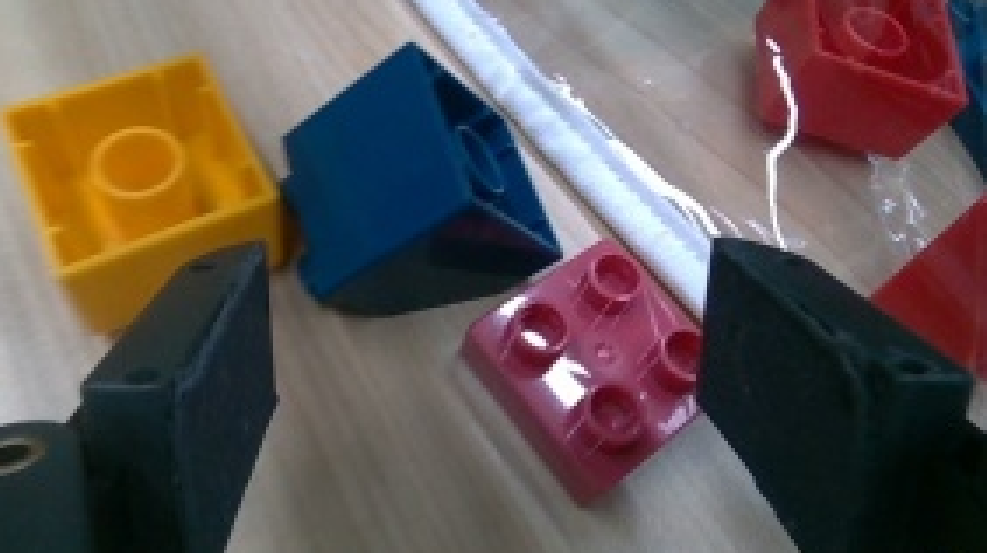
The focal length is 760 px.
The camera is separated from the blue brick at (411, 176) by 4 in.
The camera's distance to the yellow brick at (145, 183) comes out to 5 in.
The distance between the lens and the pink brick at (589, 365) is 5 in.
